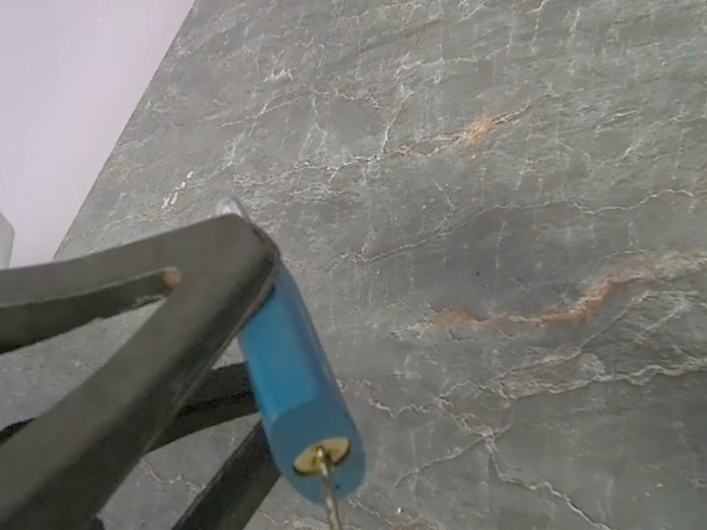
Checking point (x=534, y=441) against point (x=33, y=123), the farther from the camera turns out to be point (x=33, y=123).
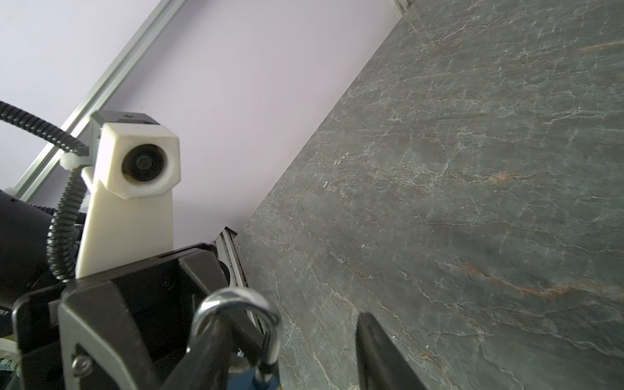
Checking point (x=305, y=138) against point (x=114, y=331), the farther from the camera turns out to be point (x=305, y=138).
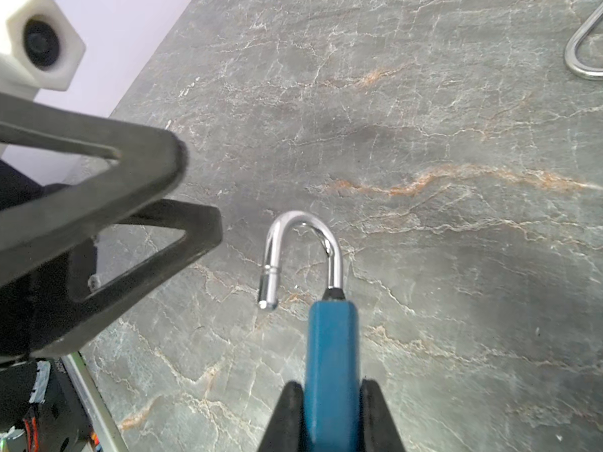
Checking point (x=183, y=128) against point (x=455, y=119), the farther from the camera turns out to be point (x=183, y=128).
